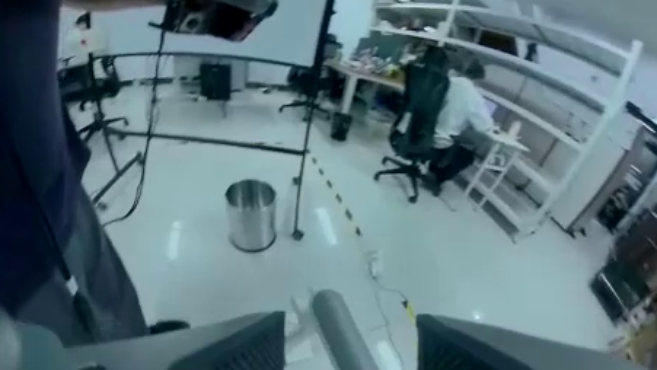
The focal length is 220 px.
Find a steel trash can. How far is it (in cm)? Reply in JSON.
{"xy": [251, 214], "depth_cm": 91.4}
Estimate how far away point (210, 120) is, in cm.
212.7
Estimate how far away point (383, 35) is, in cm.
270.7
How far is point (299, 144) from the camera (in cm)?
211.4
